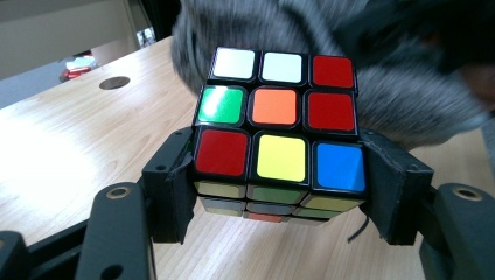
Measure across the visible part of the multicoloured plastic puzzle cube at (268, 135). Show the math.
True span ≈ 5.7 cm
Edge pixels: (195, 132), (359, 139)
Span in the image = sqrt((359 - 195)^2 + (139 - 132)^2) = 164 px
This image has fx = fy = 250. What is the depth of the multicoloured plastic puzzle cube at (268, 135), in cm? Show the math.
Distance from the camera = focal length * true span / span in the image = 250 * 5.7 / 164 = 8.7 cm
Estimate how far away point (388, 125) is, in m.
0.134
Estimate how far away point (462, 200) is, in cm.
6.1
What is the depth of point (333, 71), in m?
0.095
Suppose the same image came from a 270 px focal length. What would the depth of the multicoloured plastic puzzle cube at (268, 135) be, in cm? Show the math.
Distance from the camera = focal length * true span / span in the image = 270 * 5.7 / 164 = 9.4 cm
